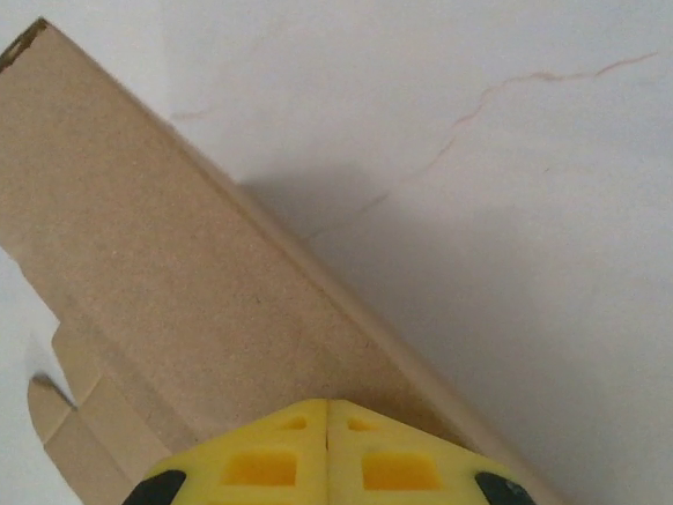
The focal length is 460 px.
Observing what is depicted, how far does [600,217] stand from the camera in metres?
0.215

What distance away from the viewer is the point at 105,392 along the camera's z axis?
1.025 feet

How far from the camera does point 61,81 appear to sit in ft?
0.375

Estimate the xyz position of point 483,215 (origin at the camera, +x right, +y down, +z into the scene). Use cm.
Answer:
(7.4, -1.9, 23.1)

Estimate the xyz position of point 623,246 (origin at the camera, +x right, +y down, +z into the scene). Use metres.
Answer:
(0.133, -0.003, 0.213)

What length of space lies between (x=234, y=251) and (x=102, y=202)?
0.120 feet

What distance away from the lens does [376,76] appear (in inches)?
9.57

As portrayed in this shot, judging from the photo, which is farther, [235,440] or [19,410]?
[19,410]

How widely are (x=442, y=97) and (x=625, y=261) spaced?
0.117m

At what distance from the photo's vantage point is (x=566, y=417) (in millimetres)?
224

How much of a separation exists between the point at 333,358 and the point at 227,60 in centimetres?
22.8

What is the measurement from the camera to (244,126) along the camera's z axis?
0.268m

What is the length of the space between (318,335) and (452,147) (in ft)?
0.536

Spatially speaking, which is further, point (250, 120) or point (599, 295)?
point (250, 120)

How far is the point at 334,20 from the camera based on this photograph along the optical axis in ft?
0.813

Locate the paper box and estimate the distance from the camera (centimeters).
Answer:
[152, 247], 10.7 centimeters

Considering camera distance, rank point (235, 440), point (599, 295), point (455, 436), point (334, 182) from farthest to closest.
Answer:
point (334, 182) > point (599, 295) > point (455, 436) > point (235, 440)

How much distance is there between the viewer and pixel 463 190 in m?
0.233
